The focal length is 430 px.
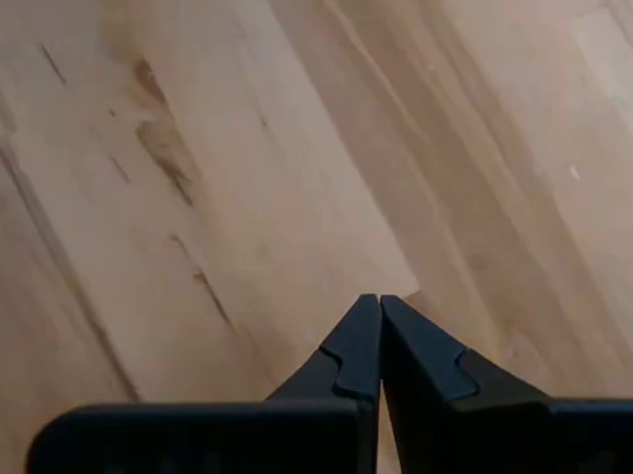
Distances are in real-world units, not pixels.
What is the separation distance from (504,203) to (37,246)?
0.478ft

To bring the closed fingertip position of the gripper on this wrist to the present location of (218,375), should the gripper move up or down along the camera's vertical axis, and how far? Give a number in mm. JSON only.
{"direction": "down", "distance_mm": 22}

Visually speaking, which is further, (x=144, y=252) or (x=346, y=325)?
(x=144, y=252)

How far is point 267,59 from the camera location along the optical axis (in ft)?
0.466

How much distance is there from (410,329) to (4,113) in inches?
5.58

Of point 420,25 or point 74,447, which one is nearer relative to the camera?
point 74,447

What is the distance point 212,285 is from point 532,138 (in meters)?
0.113

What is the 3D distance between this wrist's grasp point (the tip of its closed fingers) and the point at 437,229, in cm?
4.0

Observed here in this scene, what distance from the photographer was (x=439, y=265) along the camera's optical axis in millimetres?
133

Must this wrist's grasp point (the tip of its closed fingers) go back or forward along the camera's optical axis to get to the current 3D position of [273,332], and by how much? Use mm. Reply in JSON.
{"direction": "forward", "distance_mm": 22}

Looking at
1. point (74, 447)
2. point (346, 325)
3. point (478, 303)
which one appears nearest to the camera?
point (74, 447)

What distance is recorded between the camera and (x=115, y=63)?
0.466ft

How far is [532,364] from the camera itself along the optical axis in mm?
128

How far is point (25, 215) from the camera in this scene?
0.136m

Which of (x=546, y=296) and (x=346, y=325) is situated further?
(x=546, y=296)

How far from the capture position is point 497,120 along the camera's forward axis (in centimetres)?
13.9

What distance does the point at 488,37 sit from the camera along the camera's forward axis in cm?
14.3

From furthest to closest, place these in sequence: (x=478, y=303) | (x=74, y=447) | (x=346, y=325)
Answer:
(x=478, y=303), (x=346, y=325), (x=74, y=447)

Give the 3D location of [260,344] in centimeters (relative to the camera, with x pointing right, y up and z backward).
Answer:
(-1.7, -3.2, -13.0)

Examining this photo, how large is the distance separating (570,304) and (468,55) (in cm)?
8.8

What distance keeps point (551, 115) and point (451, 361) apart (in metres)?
0.109

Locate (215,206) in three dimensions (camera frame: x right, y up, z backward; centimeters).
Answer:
(-3.1, 1.0, -13.6)

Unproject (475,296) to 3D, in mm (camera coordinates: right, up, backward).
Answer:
(50, -19, -131)

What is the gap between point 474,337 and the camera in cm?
13.0

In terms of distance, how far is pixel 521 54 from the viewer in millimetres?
142

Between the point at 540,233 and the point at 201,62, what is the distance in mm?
123

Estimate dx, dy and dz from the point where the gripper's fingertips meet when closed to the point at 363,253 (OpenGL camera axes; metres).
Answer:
(-0.003, 0.014, -0.025)
